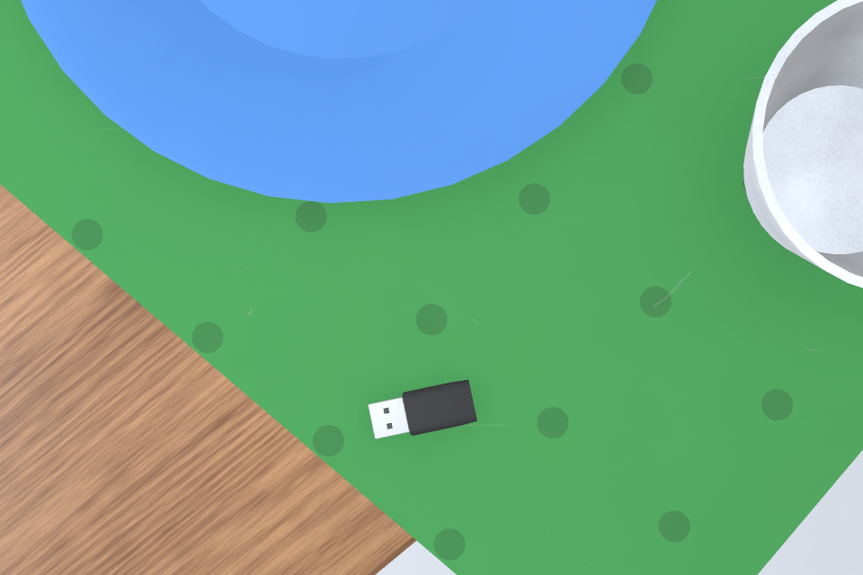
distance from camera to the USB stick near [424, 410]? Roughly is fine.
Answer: ~24 inches
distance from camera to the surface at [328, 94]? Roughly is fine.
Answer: ~24 inches
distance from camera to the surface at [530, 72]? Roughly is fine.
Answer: ~24 inches
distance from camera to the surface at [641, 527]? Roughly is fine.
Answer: ~24 inches
